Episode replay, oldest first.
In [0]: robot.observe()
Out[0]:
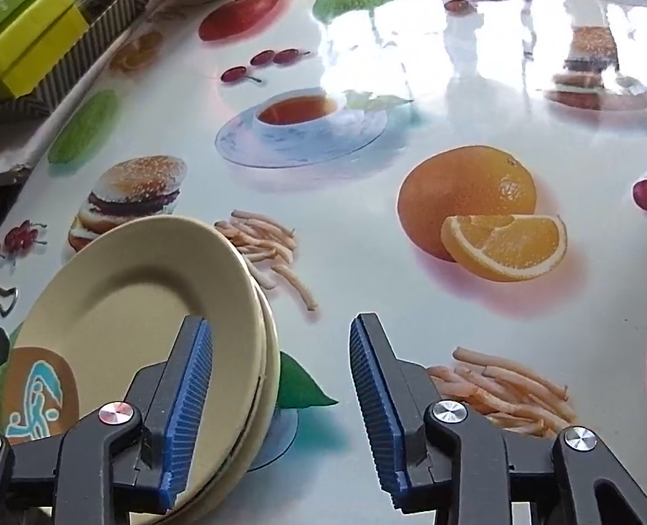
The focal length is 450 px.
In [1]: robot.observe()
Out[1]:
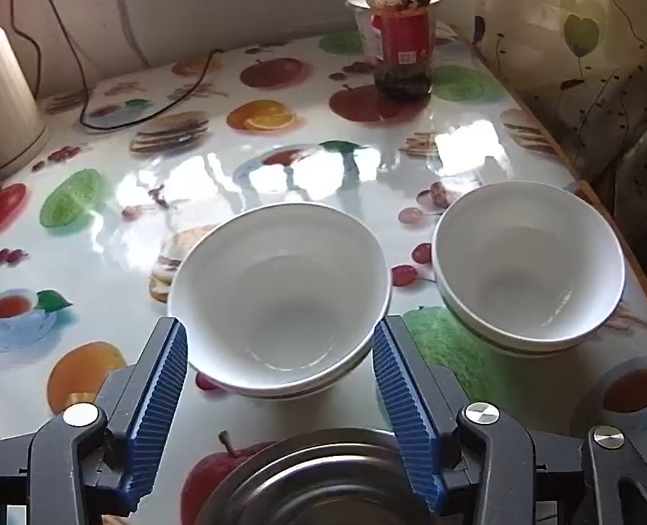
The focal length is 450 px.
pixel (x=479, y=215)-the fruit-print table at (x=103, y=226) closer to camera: Pixel (x=479, y=215).
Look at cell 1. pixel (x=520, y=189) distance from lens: 10.0 inches.
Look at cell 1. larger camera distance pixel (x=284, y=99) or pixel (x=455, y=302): Pixel (x=284, y=99).
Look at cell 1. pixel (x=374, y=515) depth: 7.5 inches.
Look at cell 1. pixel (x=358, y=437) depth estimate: 7.7 inches.
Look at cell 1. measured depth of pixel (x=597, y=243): 8.9 inches.
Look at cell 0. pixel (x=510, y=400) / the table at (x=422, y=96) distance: 6.6 inches.
